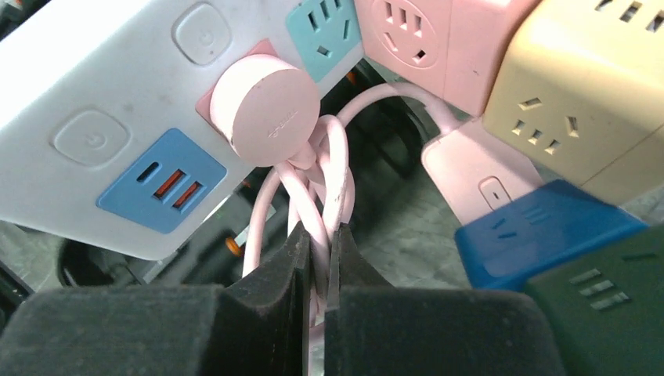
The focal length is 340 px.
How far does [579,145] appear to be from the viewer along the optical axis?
98mm

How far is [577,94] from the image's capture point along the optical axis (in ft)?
0.287

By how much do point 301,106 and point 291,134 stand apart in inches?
0.40

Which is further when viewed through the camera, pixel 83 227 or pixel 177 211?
pixel 177 211

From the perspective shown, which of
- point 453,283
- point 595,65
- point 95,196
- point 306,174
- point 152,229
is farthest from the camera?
point 453,283

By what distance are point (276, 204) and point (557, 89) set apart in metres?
0.172

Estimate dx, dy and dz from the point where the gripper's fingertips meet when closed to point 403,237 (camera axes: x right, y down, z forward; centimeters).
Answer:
(5.1, 1.6, 8.4)

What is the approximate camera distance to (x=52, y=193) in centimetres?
9.4

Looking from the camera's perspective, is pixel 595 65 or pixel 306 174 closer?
pixel 595 65

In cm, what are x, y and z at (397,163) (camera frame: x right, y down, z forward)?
(4.1, -1.6, 23.3)

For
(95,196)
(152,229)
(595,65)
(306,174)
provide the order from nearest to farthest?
(595,65) → (95,196) → (152,229) → (306,174)

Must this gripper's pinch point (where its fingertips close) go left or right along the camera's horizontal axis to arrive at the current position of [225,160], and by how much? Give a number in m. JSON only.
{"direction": "left", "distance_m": 0.037}

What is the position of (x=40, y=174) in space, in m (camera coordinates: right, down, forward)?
(-0.079, -0.003, 0.089)

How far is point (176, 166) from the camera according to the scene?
116 mm

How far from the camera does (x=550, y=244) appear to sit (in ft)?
0.363

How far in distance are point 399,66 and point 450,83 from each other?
2.4cm

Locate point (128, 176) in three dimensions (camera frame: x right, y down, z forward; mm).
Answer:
(-66, -3, 106)

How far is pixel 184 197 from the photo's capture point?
5.00 inches

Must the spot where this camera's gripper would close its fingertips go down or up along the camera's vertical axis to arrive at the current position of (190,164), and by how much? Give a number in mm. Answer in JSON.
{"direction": "up", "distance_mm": 26}

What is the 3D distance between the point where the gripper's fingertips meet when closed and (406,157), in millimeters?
105

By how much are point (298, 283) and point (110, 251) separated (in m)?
0.254

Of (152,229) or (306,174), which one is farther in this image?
(306,174)

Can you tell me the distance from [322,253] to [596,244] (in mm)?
83

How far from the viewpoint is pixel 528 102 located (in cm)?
10.2

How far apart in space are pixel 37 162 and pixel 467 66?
0.128 meters

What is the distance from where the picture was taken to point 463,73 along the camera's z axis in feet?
0.375

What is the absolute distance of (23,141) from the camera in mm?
83
